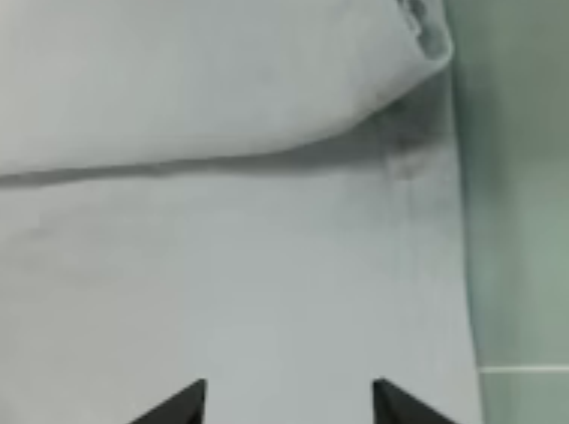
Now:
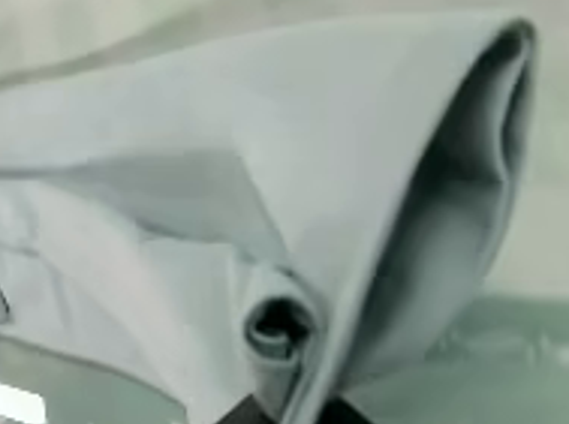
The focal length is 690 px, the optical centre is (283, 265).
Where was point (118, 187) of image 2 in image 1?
out of view
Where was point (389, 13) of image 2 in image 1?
out of view
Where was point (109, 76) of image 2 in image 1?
out of view
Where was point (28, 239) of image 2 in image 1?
out of view
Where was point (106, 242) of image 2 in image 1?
out of view
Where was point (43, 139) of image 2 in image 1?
out of view
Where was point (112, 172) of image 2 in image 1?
out of view
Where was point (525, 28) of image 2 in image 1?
out of view
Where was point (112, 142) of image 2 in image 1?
out of view
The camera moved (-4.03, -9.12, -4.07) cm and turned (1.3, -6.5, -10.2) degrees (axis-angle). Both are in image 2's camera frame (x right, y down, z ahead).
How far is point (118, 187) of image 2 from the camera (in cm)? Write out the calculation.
Match in image 1: out of view, so can't triangulate
Depth by eye ≈ 35.9 cm
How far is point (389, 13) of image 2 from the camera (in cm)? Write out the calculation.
Match in image 1: out of view, so can't triangulate
Depth by eye ≈ 25.2 cm
